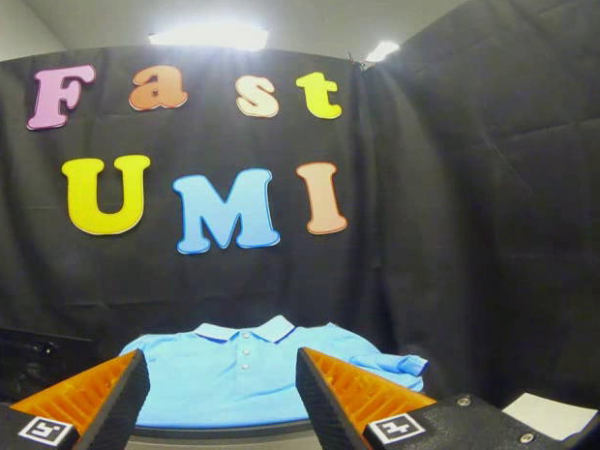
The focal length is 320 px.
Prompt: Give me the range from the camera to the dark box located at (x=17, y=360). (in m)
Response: About 0.383 m.

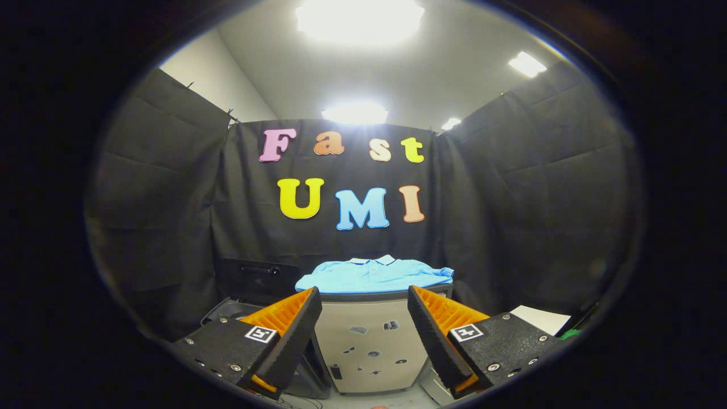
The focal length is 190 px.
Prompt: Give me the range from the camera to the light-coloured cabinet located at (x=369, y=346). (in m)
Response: About 0.441 m.

